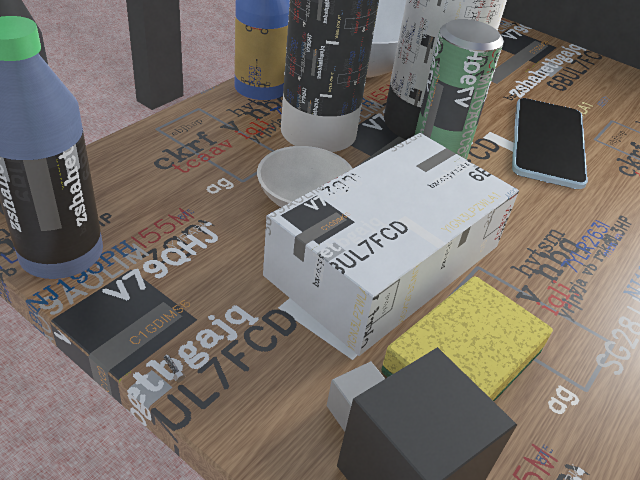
**Is the can at (459, 83) less than 300 mm from the camera? (yes/no)**
No

**1000 mm — is the phone at (549, 144) closer than that to the camera? (yes/no)**
Yes

**distance from camera to the bowl at (298, 172)? [millimeters]**
Around 572 mm

**Tell me the distance between the camera and the bottle at (43, 161). [millimeters]**
Around 394 mm

**Depth-wise, the spot at pixel (97, 156) or the spot at pixel (373, 71): which comes first?**
The spot at pixel (97, 156)

**Measure the bowl at (298, 172) to the spot at pixel (457, 101), straight line. [millimeters]**
Around 150 mm

